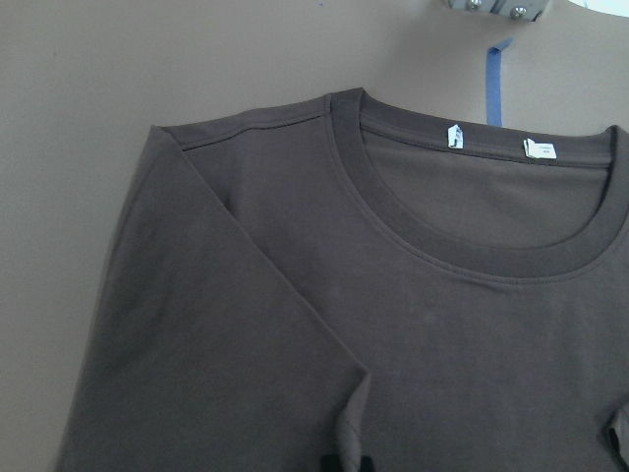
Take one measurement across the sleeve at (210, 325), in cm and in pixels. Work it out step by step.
Real size ≈ 13.5 cm
Edge pixels: (99, 296), (361, 364)
Size in pixels = √((361 − 99)² + (364 − 296)²) = 271 px
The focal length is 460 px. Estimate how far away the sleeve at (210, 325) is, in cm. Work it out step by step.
Depth = focal length × real size / size in pixels = 460 × 13.5 / 271 = 22.9 cm
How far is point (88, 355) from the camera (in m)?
0.219
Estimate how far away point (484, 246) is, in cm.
26.1
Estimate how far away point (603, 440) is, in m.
0.227
